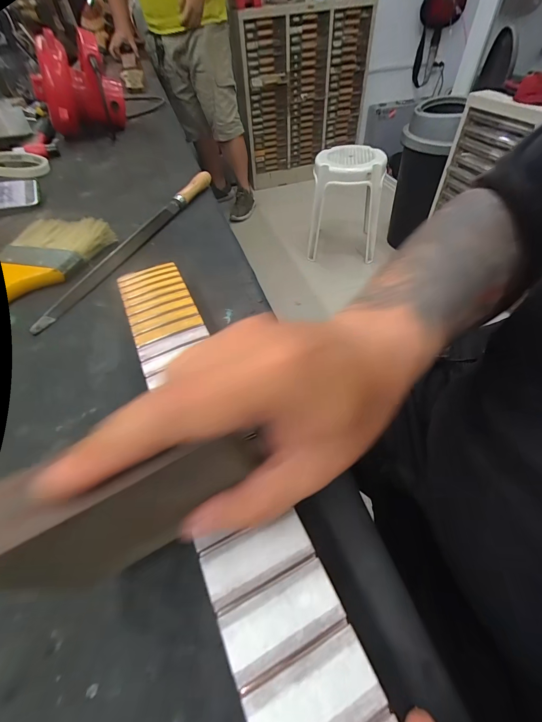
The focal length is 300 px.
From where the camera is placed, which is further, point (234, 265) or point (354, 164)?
point (354, 164)

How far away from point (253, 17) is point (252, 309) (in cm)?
256.5

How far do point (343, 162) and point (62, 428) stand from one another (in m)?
1.567

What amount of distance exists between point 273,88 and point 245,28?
35.5cm

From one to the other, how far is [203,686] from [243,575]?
5.3cm

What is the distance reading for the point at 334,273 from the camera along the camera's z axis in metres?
1.662

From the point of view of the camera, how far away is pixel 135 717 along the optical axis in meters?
0.131

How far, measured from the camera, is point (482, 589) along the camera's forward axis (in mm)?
253

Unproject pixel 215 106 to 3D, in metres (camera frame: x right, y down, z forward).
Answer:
(-0.318, -1.465, 1.754)

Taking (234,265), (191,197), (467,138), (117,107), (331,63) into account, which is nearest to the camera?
(234,265)

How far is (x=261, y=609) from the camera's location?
0.428ft

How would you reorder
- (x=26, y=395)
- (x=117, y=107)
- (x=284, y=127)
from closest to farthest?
(x=26, y=395) < (x=117, y=107) < (x=284, y=127)

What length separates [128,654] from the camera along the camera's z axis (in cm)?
14.5

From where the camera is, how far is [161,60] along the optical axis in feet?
5.588

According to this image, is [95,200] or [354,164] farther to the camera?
[354,164]

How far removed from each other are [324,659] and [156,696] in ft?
0.262

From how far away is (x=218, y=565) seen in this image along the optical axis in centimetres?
14.2

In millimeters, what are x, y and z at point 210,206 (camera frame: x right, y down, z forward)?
(-90, -230, 452)

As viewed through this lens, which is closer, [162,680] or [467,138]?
[162,680]

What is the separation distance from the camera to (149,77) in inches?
46.71

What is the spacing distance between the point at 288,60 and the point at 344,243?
1.183 m

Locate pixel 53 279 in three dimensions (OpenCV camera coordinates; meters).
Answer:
(-0.237, -0.089, 0.331)

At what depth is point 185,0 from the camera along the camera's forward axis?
1.502 meters
